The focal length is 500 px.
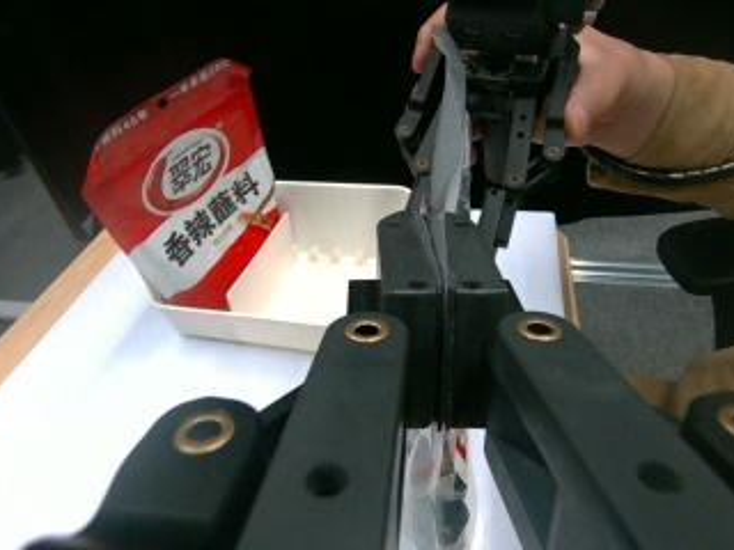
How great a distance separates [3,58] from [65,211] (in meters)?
0.42

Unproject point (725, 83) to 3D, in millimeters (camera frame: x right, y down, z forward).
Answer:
(257, -137, 342)

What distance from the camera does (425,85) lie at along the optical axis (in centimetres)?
25.9

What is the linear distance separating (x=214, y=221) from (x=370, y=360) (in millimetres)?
406

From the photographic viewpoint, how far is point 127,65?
118.1 cm

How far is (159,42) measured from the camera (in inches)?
42.79

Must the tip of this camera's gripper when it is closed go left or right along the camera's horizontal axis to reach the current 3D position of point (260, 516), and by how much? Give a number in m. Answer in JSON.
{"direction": "left", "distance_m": 0.020}

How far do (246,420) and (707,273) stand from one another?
0.48 meters

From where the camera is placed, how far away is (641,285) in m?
1.36

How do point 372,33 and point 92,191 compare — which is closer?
point 92,191

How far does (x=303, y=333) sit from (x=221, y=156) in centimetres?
16.5

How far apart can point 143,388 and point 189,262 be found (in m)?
0.12

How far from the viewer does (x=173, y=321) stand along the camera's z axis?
0.46 meters

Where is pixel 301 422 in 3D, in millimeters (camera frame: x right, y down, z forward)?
(-8, 18, 59)

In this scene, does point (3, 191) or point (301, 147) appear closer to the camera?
point (301, 147)

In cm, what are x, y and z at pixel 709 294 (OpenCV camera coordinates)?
(30.5, 1.7, 42.6)

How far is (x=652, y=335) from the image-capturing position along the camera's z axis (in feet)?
4.03

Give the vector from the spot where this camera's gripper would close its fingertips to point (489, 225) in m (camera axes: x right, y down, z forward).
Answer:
(0.045, -0.018, 0.113)

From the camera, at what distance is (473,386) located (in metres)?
0.09

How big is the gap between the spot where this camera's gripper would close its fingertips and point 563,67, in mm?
186

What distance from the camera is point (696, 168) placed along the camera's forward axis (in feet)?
1.20

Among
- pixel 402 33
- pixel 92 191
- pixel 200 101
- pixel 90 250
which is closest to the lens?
pixel 92 191

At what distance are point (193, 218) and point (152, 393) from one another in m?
0.15

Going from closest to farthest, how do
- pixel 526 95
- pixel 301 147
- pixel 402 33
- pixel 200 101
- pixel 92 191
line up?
1. pixel 526 95
2. pixel 92 191
3. pixel 200 101
4. pixel 402 33
5. pixel 301 147

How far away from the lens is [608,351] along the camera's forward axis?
47.64 inches

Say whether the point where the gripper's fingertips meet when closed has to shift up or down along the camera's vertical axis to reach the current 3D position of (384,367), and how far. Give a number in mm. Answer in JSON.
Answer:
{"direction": "down", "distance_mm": 18}
